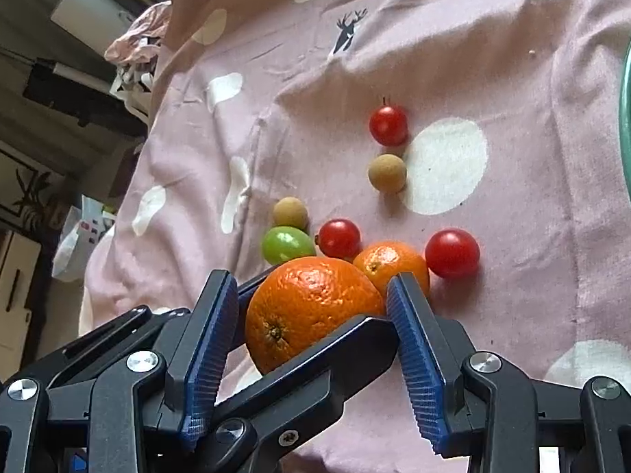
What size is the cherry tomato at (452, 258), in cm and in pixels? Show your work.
Physical span ≈ 2.7 cm
Edge pixels: (448, 228), (455, 279)
Span in pixels = √((455 - 448)² + (279 - 228)²) = 51 px
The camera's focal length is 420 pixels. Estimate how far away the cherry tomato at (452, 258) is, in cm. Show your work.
Distance from the camera = focal length × physical span / span in pixels = 420 × 2.7 / 51 = 22.2 cm
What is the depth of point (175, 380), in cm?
7.1
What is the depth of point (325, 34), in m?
0.436
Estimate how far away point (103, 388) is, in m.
0.066
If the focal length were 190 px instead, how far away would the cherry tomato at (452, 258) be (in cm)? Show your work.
Distance from the camera = focal length × physical span / span in pixels = 190 × 2.7 / 51 = 10.1 cm
